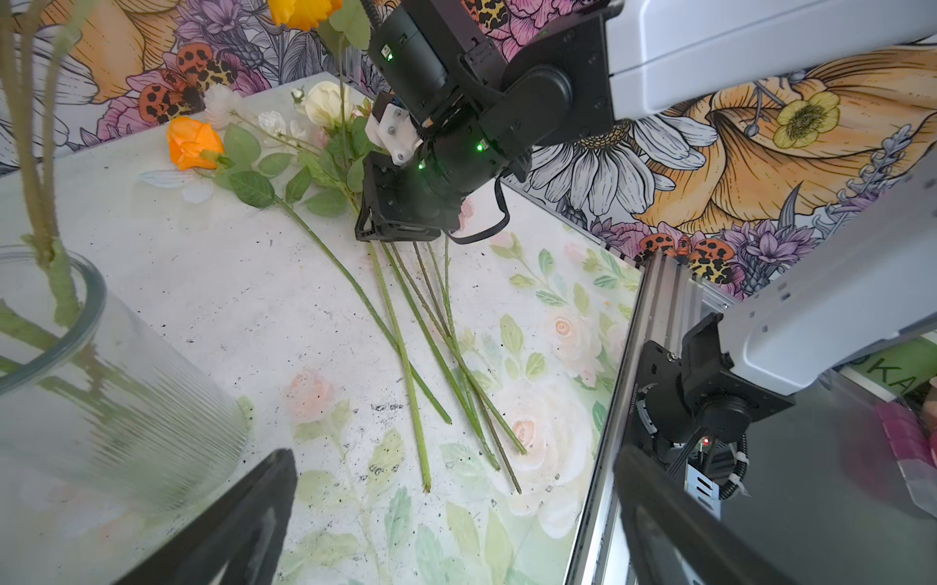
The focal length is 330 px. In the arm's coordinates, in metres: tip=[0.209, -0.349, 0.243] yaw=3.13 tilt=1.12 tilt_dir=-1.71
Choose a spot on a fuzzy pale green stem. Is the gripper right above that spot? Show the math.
Fuzzy pale green stem: pixel (466, 405)
Going straight down, the gripper lands at: (389, 517)
Error right in the image ≈ 0.068 m
Error up in the image ≈ 0.093 m
Image right, in the arm's axes = (cos(yaw), sin(yaw)) = (cos(3.13), sin(3.13)) = (-1.000, 0.012)
Image up, in the arm's axes = (-sin(yaw), cos(yaw)) = (-0.012, -1.000)
Move = error right * image right + error up * image up = 0.068 * (-1.000, 0.012) + 0.093 * (-0.012, -1.000) = (-0.069, -0.092) m
New position = tip + move = (0.209, -0.349) + (-0.069, -0.092) = (0.140, -0.441) m
Length of the move = sqrt((-0.069)^2 + (-0.092)^2) = 0.115 m
Lined up (within 0.02 m)? 0.115 >= 0.02, so no
